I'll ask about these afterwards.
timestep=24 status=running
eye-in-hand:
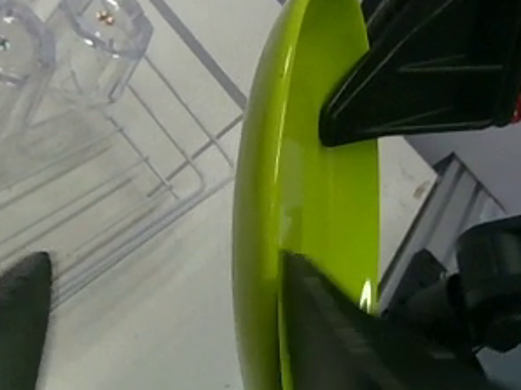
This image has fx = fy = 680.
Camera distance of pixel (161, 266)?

0.507 m

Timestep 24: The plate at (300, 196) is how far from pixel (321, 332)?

0.127 m

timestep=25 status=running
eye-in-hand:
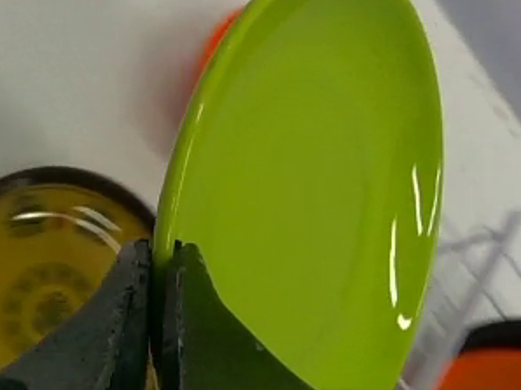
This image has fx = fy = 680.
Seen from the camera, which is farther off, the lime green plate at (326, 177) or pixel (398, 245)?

pixel (398, 245)

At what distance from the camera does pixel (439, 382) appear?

0.459 m

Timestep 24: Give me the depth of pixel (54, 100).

0.517 m

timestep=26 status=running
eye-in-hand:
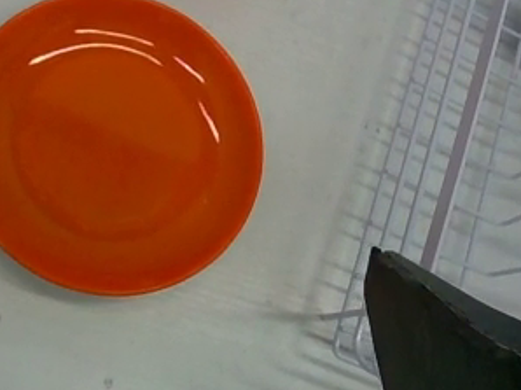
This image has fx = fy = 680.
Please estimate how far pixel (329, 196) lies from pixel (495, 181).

0.114 m

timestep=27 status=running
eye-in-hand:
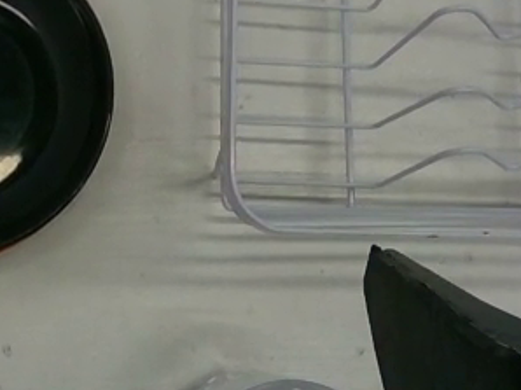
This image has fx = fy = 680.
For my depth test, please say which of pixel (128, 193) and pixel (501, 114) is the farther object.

pixel (501, 114)

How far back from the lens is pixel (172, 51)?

0.346 m

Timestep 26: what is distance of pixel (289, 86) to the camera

0.394 m

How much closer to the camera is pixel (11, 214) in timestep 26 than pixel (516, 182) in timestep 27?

0.071 m

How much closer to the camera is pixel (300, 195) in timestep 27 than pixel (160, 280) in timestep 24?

0.145 m

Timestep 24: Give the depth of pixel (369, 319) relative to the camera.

0.109 m

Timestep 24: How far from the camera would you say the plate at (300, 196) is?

0.235 m

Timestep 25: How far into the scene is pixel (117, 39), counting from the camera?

0.409 m

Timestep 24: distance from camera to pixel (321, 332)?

0.110 m

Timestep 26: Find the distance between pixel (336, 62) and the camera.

0.408 m

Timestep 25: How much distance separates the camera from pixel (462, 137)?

0.597 m

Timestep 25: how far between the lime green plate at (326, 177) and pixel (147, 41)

0.252 m

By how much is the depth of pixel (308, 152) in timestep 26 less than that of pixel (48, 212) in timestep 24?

0.076 m

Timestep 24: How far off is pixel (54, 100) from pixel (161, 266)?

0.153 m

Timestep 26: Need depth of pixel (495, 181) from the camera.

0.433 m

